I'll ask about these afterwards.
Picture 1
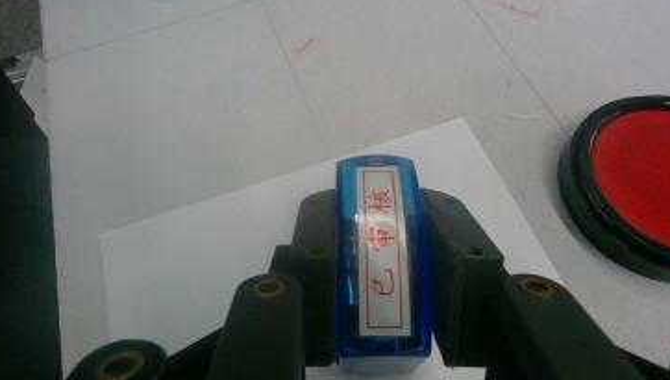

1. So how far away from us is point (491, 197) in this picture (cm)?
14.8cm
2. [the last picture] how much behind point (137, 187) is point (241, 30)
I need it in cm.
3.5cm
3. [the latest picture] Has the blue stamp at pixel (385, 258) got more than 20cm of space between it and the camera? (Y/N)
N
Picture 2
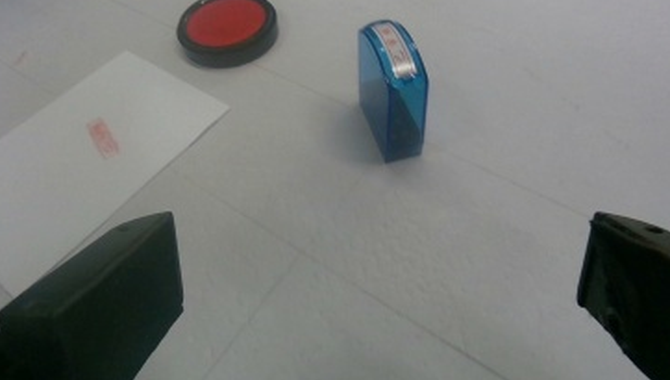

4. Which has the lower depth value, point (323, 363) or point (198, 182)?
point (323, 363)
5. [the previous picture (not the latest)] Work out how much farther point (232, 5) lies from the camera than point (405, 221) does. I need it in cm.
12.5cm
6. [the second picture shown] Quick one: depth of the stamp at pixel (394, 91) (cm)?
18.2cm
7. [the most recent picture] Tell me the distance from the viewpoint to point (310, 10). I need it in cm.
30.3cm
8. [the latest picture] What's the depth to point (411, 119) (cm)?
19.7cm
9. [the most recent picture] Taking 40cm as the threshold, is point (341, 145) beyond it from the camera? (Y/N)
N
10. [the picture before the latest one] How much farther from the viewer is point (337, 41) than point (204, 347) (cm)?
12.1cm
